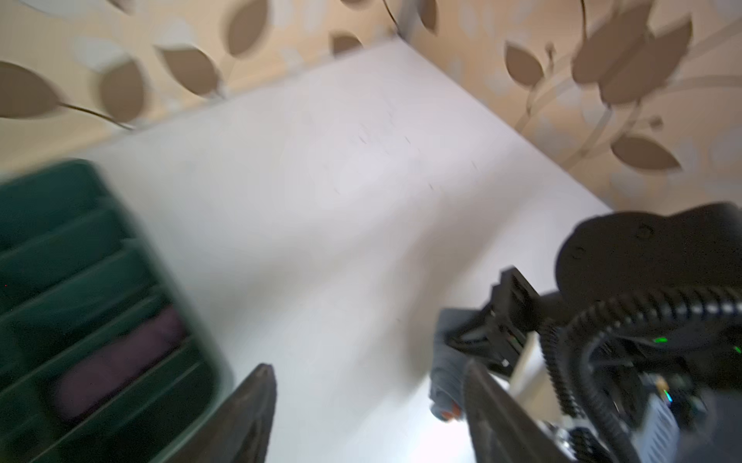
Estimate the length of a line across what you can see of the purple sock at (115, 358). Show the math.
Physical size ≈ 4.2 cm
Endpoints: (105, 345), (132, 381)
Size in pixels = √((132 − 105)² + (381 − 345)²) = 45 px
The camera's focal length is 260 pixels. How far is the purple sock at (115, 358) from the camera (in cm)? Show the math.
Depth = focal length × physical size / size in pixels = 260 × 4.2 / 45 = 24.3 cm
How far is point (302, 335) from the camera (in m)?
0.33
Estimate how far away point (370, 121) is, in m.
0.53
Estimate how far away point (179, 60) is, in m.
0.42
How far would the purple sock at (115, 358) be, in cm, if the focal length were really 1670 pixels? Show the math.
Depth = focal length × physical size / size in pixels = 1670 × 4.2 / 45 = 155.9 cm
